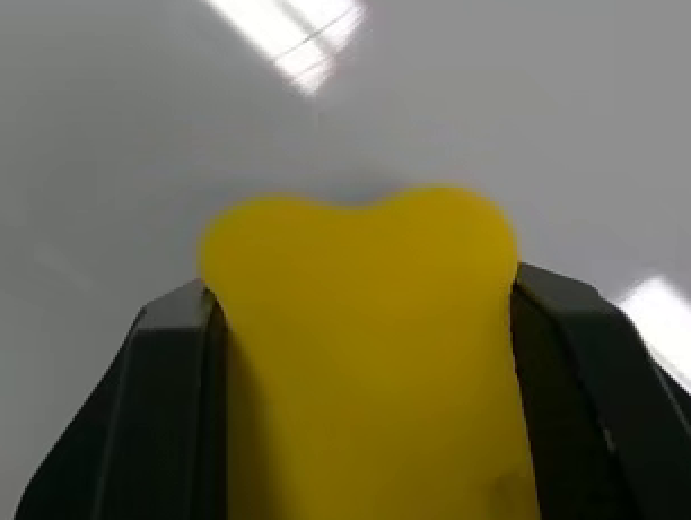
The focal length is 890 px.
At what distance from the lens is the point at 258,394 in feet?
0.288

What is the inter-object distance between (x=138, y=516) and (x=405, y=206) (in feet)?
0.150

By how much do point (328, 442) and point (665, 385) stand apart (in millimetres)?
31

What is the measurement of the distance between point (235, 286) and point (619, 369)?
3.8 centimetres

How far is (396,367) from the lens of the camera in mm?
89

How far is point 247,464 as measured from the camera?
8.5cm

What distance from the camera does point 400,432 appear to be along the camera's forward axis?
0.283ft

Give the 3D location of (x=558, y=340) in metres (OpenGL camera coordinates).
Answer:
(0.019, -0.007, -0.081)

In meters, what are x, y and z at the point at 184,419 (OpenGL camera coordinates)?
(-0.013, -0.013, -0.071)

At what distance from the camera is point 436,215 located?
95 millimetres

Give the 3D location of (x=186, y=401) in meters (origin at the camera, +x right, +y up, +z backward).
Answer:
(-0.013, -0.011, -0.072)

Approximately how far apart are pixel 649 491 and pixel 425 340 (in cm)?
2.9

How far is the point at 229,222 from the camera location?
3.75 inches

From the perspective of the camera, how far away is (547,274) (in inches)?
3.78

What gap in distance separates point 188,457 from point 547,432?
34mm

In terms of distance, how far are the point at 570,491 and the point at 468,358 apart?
0.058 ft

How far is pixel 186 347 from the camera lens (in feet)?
0.262

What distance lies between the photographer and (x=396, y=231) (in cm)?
9.4
